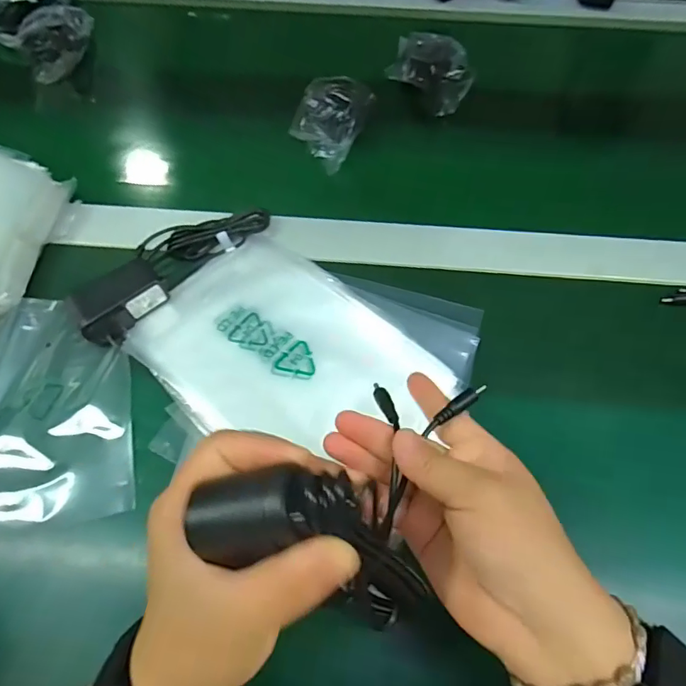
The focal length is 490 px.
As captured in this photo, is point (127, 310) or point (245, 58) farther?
point (245, 58)

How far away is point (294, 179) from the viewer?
0.831 metres

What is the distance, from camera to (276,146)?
800mm

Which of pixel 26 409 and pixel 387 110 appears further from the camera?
pixel 387 110

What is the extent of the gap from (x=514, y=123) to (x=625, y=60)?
0.864 feet

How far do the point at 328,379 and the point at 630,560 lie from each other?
500 mm

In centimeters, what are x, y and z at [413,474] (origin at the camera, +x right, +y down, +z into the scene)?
(3.4, 6.2, 23.0)

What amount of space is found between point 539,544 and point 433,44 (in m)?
0.572

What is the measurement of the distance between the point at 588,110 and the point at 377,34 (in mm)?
652

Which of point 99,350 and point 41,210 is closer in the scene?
point 99,350

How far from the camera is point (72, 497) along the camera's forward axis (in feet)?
1.095

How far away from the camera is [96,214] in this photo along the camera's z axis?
47.0cm

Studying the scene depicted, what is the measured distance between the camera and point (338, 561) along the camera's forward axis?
0.167 m

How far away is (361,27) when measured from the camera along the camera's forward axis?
743mm

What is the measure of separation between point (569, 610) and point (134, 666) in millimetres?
177

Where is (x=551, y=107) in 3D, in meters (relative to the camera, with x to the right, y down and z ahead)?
(0.509, -0.576, 1.190)

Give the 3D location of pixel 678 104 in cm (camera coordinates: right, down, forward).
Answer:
(68.0, -48.4, 98.6)

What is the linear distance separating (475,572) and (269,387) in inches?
7.57

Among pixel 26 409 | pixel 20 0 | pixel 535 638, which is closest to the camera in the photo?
pixel 535 638

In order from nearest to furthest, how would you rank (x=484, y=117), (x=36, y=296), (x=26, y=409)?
1. (x=26, y=409)
2. (x=36, y=296)
3. (x=484, y=117)

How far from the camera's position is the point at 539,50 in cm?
115.8

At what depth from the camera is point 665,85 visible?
100.3 cm

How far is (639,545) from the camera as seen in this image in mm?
590
